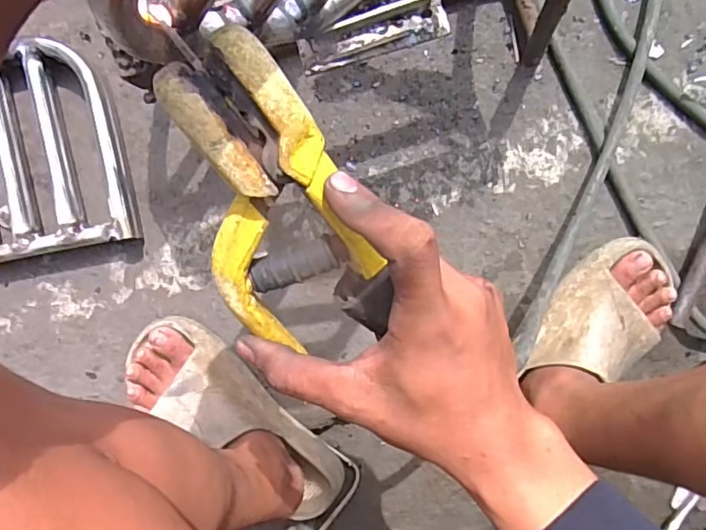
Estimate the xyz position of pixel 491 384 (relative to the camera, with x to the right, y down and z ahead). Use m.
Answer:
(0.067, 0.058, 0.266)

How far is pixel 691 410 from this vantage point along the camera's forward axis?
374 millimetres

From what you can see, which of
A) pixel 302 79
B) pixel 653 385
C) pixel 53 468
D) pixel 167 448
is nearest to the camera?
pixel 53 468

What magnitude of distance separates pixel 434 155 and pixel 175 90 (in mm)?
472

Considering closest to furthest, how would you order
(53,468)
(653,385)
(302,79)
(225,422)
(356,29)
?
(53,468), (356,29), (653,385), (225,422), (302,79)

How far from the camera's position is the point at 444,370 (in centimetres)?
24.9

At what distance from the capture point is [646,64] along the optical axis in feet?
1.976

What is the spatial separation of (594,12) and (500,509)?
57.9 centimetres

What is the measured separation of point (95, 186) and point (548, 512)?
23.64 inches

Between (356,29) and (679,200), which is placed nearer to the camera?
(356,29)

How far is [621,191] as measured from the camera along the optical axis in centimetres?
62.5

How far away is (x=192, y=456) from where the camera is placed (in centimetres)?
35.7

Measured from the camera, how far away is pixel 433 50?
62.9 cm

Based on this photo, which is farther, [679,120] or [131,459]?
[679,120]

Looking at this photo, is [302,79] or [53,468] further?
[302,79]

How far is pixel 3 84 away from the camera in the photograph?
61.9 cm

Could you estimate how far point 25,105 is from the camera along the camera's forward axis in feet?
2.108

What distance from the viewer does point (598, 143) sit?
24.33 inches

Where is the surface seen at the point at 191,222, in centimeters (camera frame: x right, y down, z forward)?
(-19.0, -5.0, 64.5)

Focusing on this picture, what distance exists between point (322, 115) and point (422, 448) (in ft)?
1.488

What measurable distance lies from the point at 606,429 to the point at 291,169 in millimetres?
394

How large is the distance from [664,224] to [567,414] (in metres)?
0.265

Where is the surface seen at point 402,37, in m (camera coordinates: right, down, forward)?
(0.035, -0.162, 0.384)
